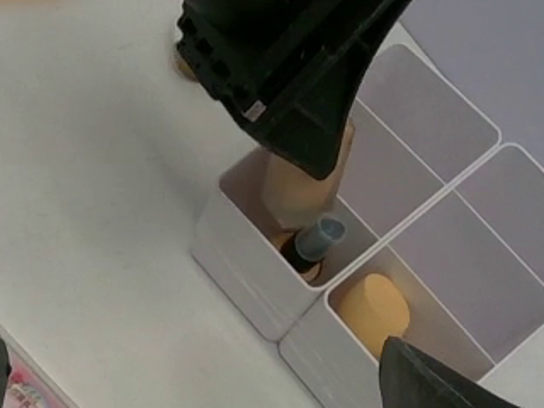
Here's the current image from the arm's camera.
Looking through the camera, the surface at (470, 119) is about 0.44 m away.
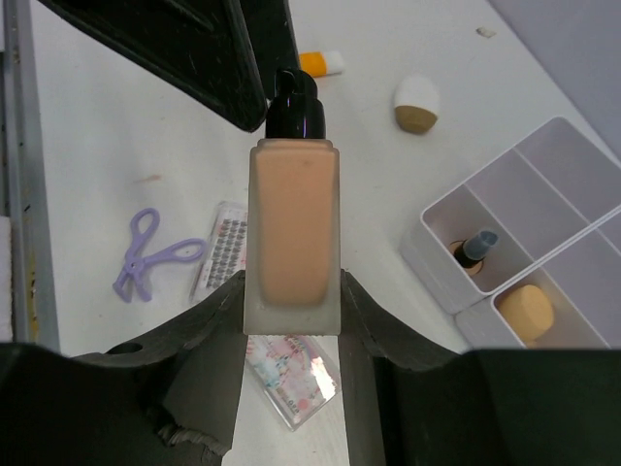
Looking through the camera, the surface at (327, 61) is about 0.51 m away.
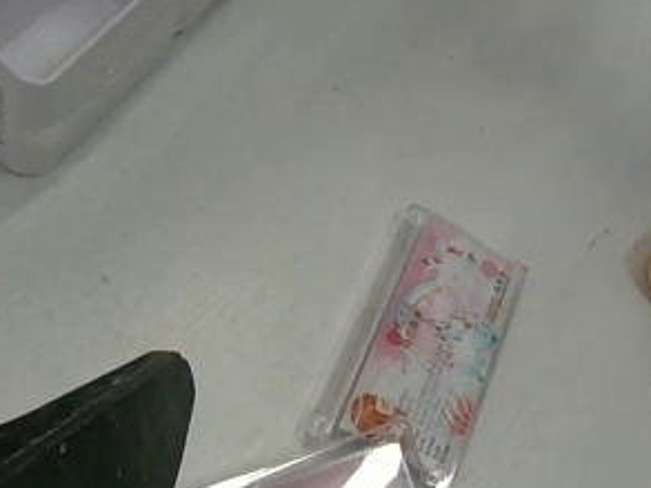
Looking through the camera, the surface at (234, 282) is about 0.37 m away.
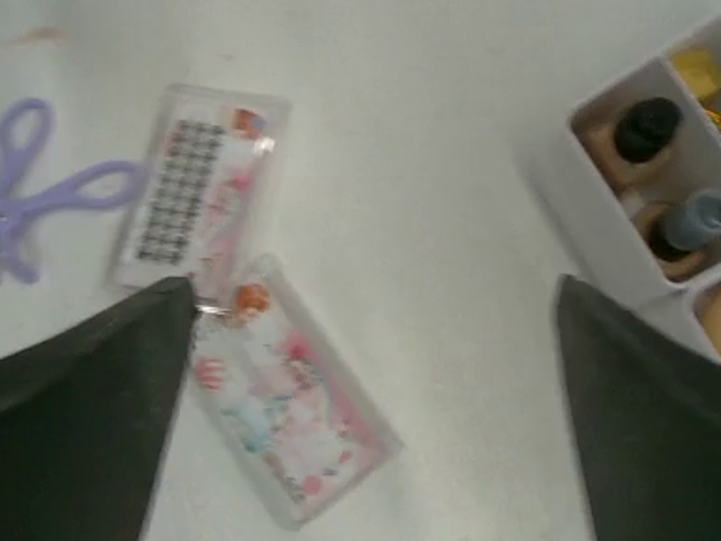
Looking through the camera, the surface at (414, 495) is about 0.36 m away.
